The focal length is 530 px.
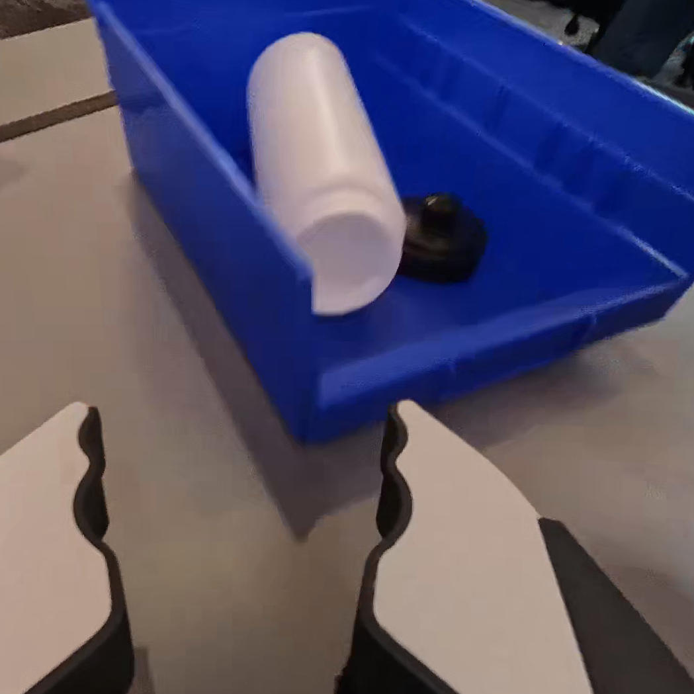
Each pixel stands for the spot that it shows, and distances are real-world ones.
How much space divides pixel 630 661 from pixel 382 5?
17.52 inches

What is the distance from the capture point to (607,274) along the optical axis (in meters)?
0.322

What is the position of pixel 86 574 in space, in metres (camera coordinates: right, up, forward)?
(-0.038, -0.033, 0.067)

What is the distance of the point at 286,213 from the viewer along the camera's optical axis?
273 mm

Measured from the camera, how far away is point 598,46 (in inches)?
75.62

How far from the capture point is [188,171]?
0.257 meters

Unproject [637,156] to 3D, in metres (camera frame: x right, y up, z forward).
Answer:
(0.129, 0.083, 0.307)

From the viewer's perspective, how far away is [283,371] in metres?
0.223

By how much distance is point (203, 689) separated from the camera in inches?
6.31

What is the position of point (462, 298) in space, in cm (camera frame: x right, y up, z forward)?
(6.0, 2.2, 34.1)

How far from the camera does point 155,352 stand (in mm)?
269

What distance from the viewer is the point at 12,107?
0.429 metres

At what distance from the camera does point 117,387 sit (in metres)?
0.247
